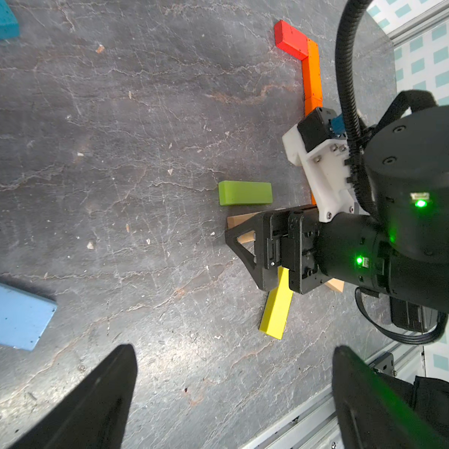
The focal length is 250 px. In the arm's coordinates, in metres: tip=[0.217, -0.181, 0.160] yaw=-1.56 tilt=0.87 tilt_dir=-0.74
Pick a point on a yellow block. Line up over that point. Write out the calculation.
Yellow block: at (274, 318)
Going straight down, the gripper lands at: (119, 301)
Error right in the image ≈ 0.174 m
Error up in the image ≈ -0.037 m
Image right, in the arm's axes = (cos(yaw), sin(yaw)) = (cos(-1.56), sin(-1.56)) = (0.011, -1.000)
Image up, in the arm's axes = (-sin(yaw), cos(yaw)) = (1.000, 0.011)
Move = error right × image right + error up × image up = 0.174 × (0.011, -1.000) + (-0.037) × (1.000, 0.011) = (-0.035, -0.174) m
New position = tip + move = (0.217, -0.181) + (-0.035, -0.174) = (0.182, -0.355) m
Length of the move = √((-0.035)² + (-0.174)²) = 0.177 m
Lined up before moving (within 0.02 m)? 0.177 ≥ 0.02, so no
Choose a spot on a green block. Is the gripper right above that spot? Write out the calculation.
Green block: at (237, 192)
Going straight down, the gripper lands at: (119, 301)
Error right in the image ≈ 0.116 m
Error up in the image ≈ 0.101 m
Image right, in the arm's axes = (cos(yaw), sin(yaw)) = (cos(-1.56), sin(-1.56)) = (0.011, -1.000)
Image up, in the arm's axes = (-sin(yaw), cos(yaw)) = (1.000, 0.011)
Move = error right × image right + error up × image up = 0.116 × (0.011, -1.000) + 0.101 × (1.000, 0.011) = (0.102, -0.115) m
New position = tip + move = (0.217, -0.181) + (0.102, -0.115) = (0.319, -0.296) m
Length of the move = √(0.102² + (-0.115)²) = 0.154 m
Lined up (within 0.02 m)? 0.154 ≥ 0.02, so no
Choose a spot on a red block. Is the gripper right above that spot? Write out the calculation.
Red block: at (292, 41)
Going straight down, the gripper lands at: (119, 301)
Error right in the image ≈ 0.217 m
Error up in the image ≈ 0.324 m
Image right, in the arm's axes = (cos(yaw), sin(yaw)) = (cos(-1.56), sin(-1.56)) = (0.011, -1.000)
Image up, in the arm's axes = (-sin(yaw), cos(yaw)) = (1.000, 0.011)
Move = error right × image right + error up × image up = 0.217 × (0.011, -1.000) + 0.324 × (1.000, 0.011) = (0.326, -0.213) m
New position = tip + move = (0.217, -0.181) + (0.326, -0.213) = (0.543, -0.394) m
Length of the move = √(0.326² + (-0.213)²) = 0.389 m
Lined up (within 0.02 m)? 0.389 ≥ 0.02, so no
